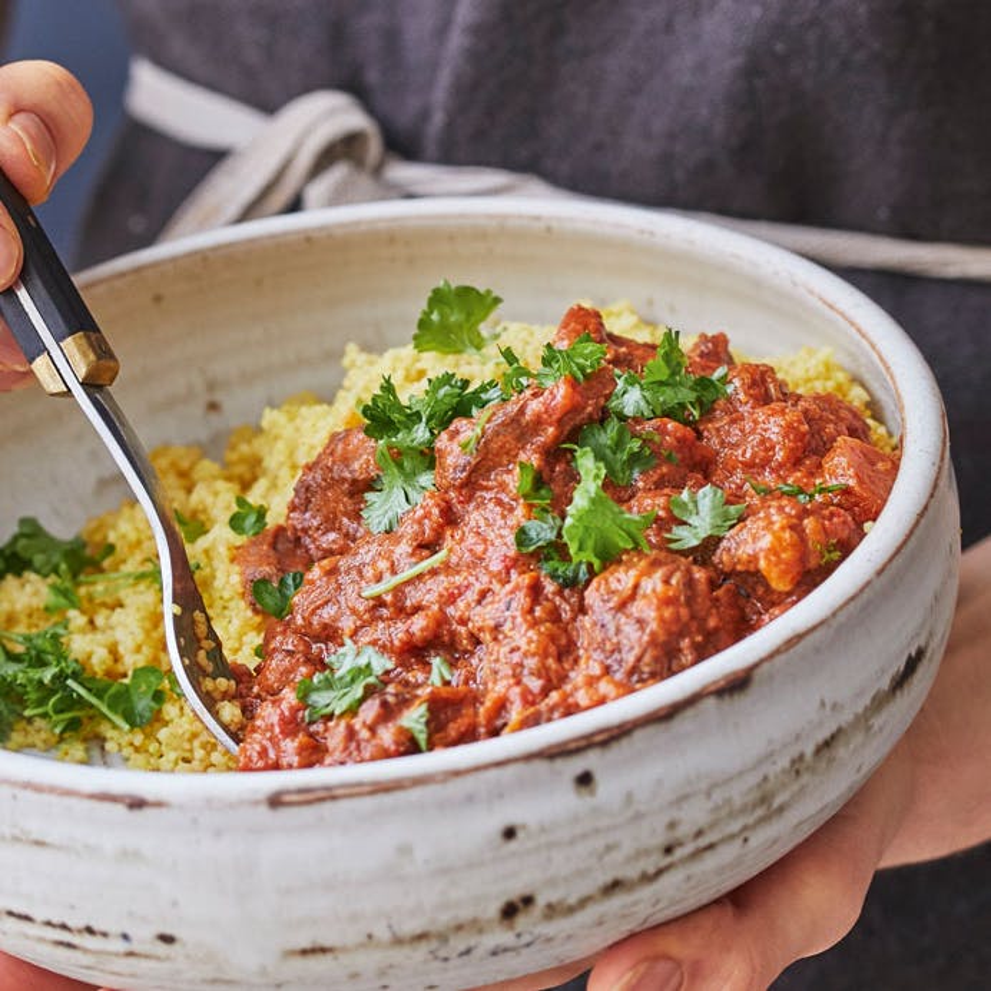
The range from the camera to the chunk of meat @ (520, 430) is three hundred sixty millimetres.
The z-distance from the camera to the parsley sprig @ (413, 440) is three hundred seventy-six millimetres.
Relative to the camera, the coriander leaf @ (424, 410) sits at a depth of three hundred seventy-seven millimetres.
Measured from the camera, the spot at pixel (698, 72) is four hundred seventy-three millimetres away.
